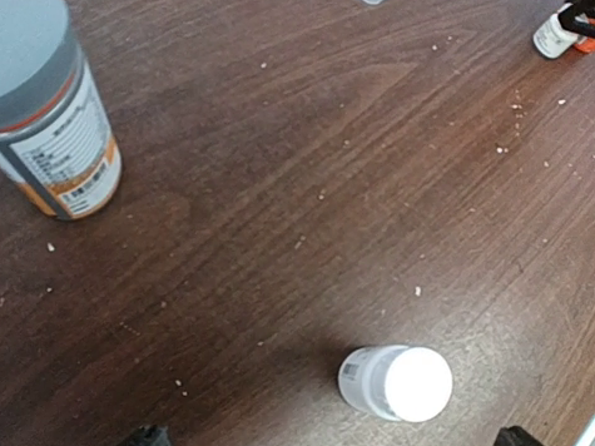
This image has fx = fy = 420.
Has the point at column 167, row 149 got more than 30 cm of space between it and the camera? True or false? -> False
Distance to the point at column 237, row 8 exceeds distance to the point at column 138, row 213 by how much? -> 5.4 cm
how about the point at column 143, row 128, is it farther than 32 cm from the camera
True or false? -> False
